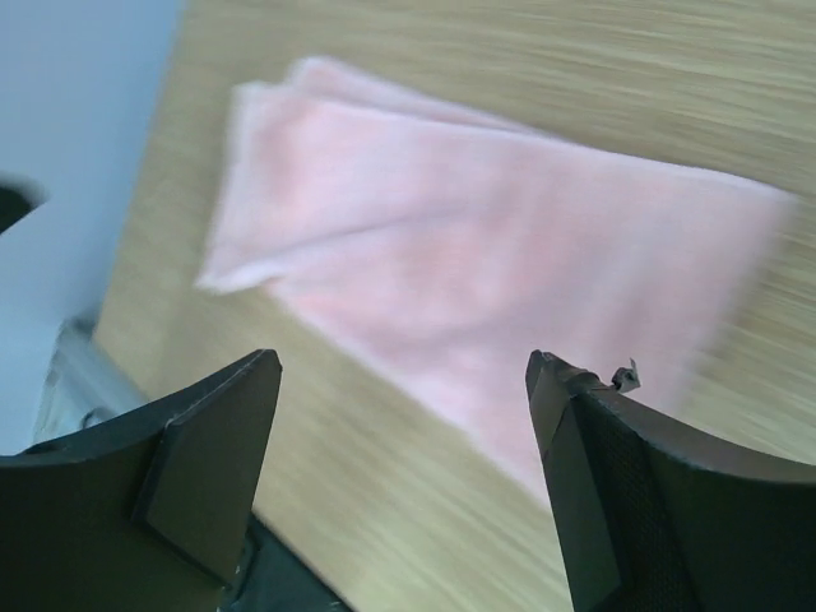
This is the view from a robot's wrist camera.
**Question:** If the gripper were to line up with the large plain salmon-pink terry towel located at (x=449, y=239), would it shift left or right?
**Answer:** Right.

**Question:** How far forward until the jaws are level with the large plain salmon-pink terry towel (cm)? Don't use digits.
**Answer:** Seventeen centimetres.

